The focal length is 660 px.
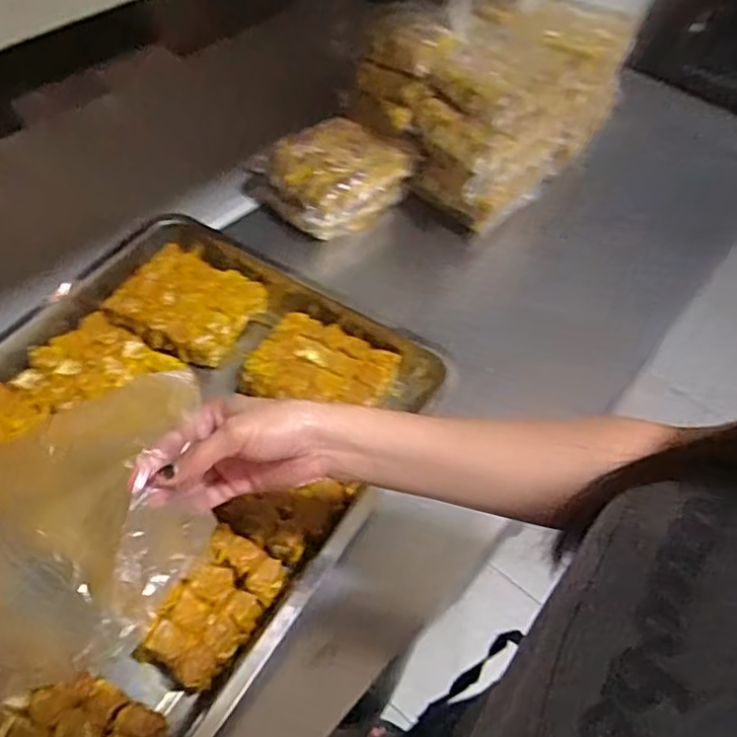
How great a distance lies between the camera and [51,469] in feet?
1.384

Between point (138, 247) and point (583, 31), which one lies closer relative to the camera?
point (138, 247)

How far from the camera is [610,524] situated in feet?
0.954

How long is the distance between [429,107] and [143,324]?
1.383 feet

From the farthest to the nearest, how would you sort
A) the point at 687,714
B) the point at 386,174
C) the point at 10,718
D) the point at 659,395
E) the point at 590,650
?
the point at 659,395 > the point at 386,174 > the point at 10,718 > the point at 590,650 > the point at 687,714

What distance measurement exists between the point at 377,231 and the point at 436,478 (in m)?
0.498

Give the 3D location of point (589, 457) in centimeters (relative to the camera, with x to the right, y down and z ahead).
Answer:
(13.3, 5.8, 42.6)

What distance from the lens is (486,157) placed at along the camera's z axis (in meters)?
0.792

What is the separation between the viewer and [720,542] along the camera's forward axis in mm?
243

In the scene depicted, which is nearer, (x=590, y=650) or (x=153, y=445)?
(x=590, y=650)

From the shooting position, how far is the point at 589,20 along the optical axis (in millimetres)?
922

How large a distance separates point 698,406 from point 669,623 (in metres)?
1.821

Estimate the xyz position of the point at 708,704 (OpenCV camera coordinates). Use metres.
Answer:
(0.102, 0.104, 0.207)

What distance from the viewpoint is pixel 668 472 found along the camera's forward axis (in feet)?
1.089

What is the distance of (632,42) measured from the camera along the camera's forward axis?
0.917m

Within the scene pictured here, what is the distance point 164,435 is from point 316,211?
0.437m

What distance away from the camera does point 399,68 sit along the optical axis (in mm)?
820

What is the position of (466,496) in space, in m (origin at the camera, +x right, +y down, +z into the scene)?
(0.061, 0.085, 0.432)

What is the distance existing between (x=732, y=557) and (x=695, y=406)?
71.41 inches

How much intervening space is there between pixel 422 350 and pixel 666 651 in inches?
18.64

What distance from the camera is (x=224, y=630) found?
47.3cm

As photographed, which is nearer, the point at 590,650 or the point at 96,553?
the point at 590,650

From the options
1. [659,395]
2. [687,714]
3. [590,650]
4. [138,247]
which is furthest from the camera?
[659,395]
